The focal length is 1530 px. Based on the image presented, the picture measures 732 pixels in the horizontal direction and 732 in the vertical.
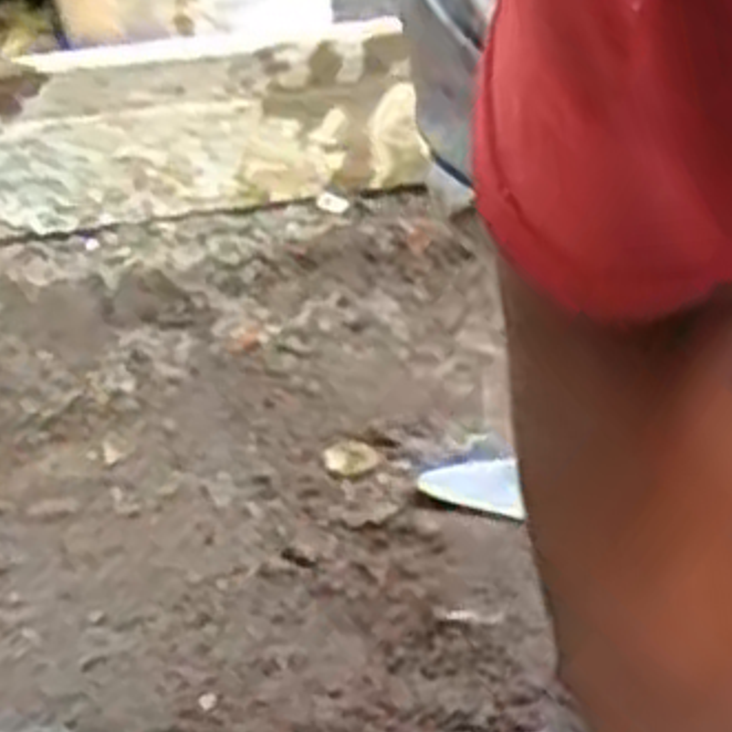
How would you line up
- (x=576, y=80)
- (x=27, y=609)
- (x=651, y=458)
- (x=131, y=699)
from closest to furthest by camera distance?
(x=576, y=80), (x=651, y=458), (x=131, y=699), (x=27, y=609)

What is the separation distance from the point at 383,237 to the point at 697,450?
0.758 meters

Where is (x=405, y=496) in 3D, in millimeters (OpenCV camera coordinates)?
(27, 88, 1034)

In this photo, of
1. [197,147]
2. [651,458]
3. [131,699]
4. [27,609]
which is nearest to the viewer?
[651,458]

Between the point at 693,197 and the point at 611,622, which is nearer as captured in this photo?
the point at 693,197

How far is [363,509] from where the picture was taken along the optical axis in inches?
40.60

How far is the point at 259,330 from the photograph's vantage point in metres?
1.143

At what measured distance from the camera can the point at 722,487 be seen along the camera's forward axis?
440 mm

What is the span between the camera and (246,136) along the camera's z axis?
3.802 feet

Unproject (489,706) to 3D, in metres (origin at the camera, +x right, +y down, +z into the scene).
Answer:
(0.067, 0.184, 0.834)

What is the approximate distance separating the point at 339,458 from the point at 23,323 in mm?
253

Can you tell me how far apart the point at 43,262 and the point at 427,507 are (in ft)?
1.163

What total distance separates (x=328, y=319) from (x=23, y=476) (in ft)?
0.830

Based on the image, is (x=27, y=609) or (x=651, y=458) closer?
(x=651, y=458)

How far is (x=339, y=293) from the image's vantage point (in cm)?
116.9

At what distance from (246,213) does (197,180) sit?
4.7 cm

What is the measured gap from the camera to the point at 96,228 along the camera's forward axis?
1161 mm

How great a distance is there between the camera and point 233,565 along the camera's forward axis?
0.985 metres

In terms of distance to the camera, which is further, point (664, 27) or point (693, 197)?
point (693, 197)

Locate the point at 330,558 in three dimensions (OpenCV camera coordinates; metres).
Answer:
(-0.023, 0.124, 0.994)

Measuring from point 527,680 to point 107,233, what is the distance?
0.499 m

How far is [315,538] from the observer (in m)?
1.009

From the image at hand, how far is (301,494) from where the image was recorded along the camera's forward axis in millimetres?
1053
